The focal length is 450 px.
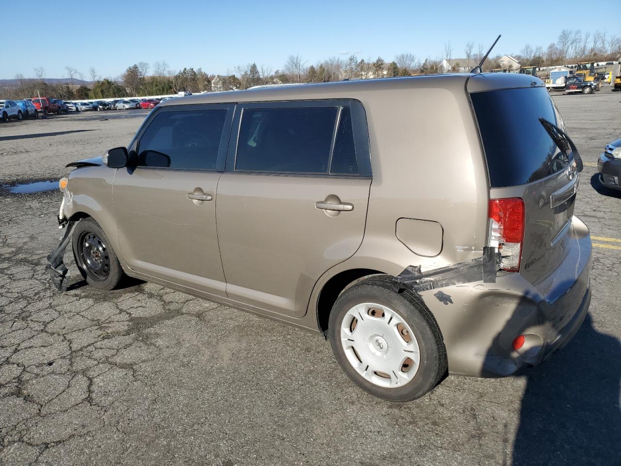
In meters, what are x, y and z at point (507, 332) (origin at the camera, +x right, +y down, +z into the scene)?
(1.04, 0.52, 2.40)

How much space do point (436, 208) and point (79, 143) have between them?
2045 cm

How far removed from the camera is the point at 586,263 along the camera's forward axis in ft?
9.75

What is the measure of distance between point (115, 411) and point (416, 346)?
6.26 feet

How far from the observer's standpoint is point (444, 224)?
2.41m

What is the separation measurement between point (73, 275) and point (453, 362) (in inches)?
170

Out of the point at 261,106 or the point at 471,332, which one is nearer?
the point at 471,332

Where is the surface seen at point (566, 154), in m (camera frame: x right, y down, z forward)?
(1.65, -0.51, 2.93)

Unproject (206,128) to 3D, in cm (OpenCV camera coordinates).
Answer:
(-83, -83, 362)

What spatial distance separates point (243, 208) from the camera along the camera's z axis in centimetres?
320

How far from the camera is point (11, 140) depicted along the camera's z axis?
2242cm

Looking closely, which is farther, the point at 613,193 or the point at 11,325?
the point at 613,193

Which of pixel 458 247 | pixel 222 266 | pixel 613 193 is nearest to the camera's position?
pixel 458 247

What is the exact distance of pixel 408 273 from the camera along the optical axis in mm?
2525

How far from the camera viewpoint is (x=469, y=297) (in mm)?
2379

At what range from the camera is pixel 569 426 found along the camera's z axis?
2.55 meters

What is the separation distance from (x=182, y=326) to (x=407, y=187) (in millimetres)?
2415

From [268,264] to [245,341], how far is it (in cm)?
81

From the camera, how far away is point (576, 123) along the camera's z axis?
1802 cm

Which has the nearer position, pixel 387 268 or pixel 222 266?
pixel 387 268

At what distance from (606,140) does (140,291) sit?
45.9ft

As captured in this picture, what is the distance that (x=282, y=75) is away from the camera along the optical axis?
4238 cm

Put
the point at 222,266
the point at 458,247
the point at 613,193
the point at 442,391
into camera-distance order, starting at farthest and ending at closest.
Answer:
the point at 613,193, the point at 222,266, the point at 442,391, the point at 458,247
